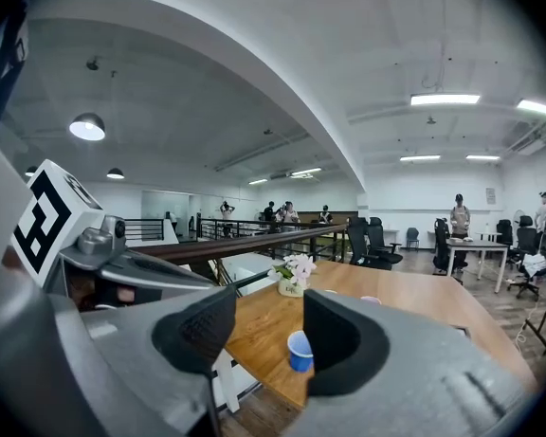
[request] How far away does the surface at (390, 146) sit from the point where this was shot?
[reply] about 137.3 in
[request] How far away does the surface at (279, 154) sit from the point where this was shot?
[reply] about 187.4 in
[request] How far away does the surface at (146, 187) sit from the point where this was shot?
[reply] about 156.1 in
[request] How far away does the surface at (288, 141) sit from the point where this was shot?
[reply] about 150.4 in
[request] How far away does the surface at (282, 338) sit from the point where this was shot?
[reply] about 13.0 in
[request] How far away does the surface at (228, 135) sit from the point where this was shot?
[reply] about 143.5 in
